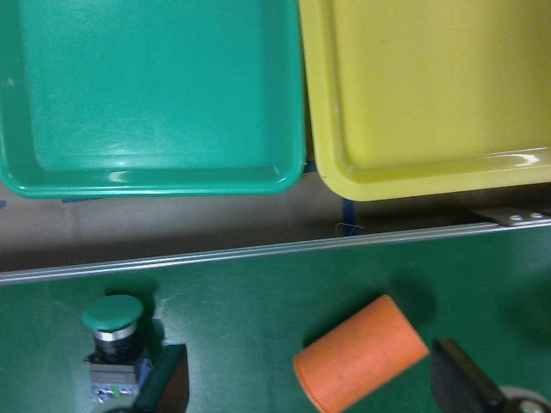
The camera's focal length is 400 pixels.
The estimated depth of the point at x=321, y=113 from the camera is 12 inches.
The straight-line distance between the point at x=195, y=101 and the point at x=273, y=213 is 5 inches.
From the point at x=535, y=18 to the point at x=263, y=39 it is 9 inches.
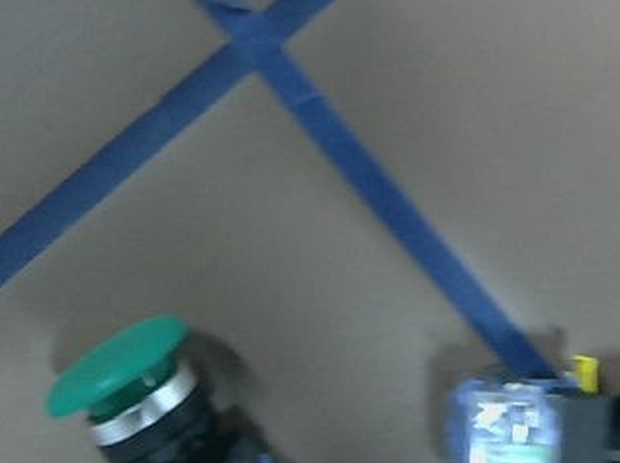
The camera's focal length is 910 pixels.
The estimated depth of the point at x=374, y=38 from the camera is 9 inches.
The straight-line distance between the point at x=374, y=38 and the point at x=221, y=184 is 2 inches.
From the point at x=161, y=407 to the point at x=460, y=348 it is 3 inches.
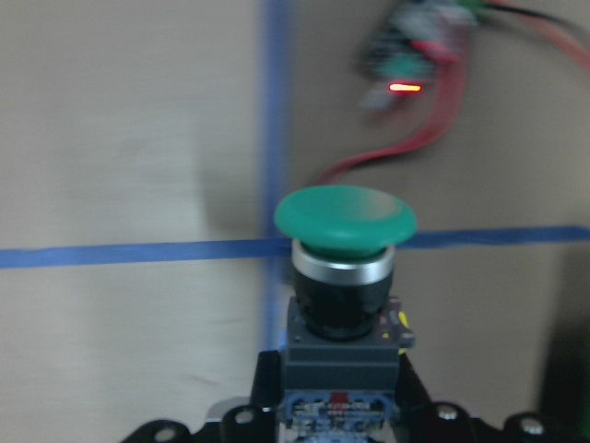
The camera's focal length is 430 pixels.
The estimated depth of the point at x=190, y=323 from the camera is 9 inches.
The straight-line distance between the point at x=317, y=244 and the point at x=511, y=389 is 8 inches.
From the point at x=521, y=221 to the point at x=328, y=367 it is 6 inches.
